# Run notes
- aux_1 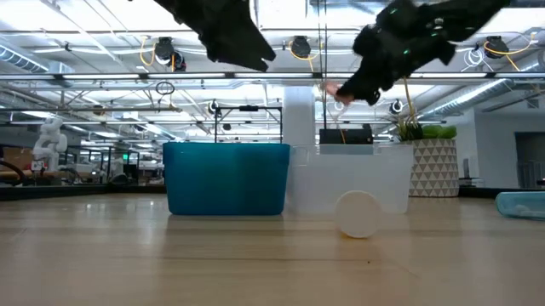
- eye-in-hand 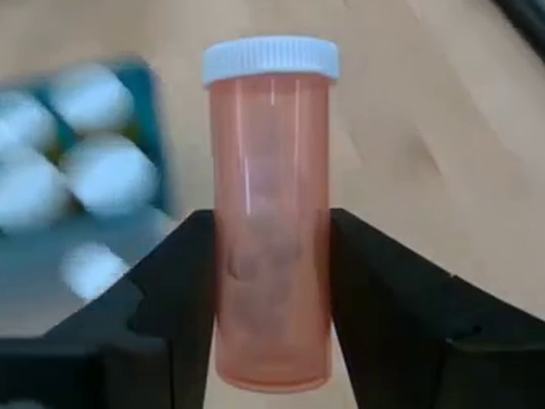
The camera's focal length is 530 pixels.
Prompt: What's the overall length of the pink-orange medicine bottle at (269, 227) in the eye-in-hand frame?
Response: About 63 mm.

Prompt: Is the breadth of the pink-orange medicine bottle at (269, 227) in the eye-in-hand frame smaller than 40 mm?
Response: Yes.

